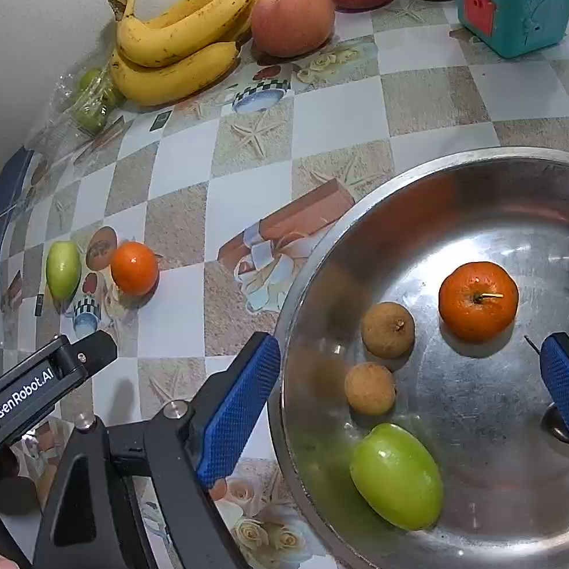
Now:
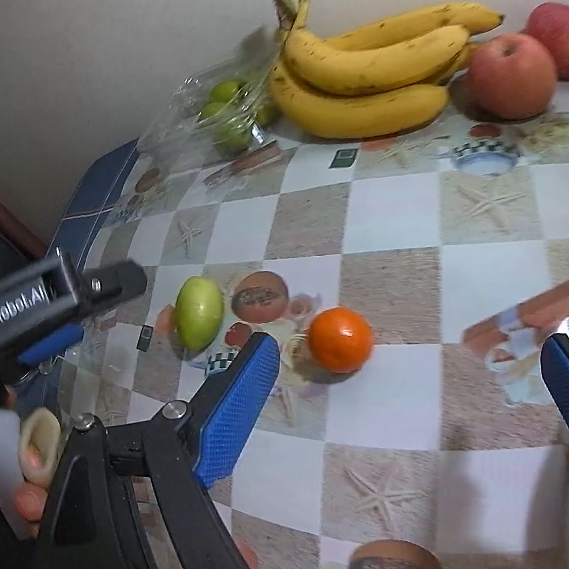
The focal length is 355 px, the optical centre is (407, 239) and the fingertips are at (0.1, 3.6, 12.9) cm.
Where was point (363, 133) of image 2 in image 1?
[174, 96]
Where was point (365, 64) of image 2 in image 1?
[166, 38]
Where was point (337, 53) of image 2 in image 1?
[151, 32]
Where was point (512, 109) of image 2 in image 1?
[285, 48]
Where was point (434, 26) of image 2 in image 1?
out of view
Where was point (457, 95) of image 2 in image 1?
[254, 46]
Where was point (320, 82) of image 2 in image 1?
[139, 60]
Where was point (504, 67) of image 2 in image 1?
[270, 12]
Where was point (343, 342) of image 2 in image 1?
[128, 268]
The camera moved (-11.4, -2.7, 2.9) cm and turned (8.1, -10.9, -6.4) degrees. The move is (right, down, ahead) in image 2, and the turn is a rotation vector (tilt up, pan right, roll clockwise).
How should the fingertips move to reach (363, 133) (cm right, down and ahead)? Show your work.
Match in image 1: (174, 96)
Lens distortion: too large to triangulate
Estimated depth ≈ 28.5 cm
Right of the camera ≈ -3.7 cm
Down from the camera ≈ -8.9 cm
Offset = (right, down, depth) − fingertips = (-3.7, -8.9, 28.5) − (0.1, 3.6, 12.9) = (-3.8, -12.5, 15.6) cm
Between the fingers? no
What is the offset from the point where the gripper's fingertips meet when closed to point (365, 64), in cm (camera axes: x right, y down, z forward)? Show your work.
Match in image 1: (166, 38)
Lens distortion: too large to triangulate
Estimated depth ≈ 25.4 cm
Right of the camera ≈ -3.3 cm
Down from the camera ≈ -13.8 cm
Offset = (right, down, depth) − fingertips = (-3.3, -13.8, 25.4) − (0.1, 3.6, 12.9) = (-3.4, -17.4, 12.5) cm
Between the fingers? no
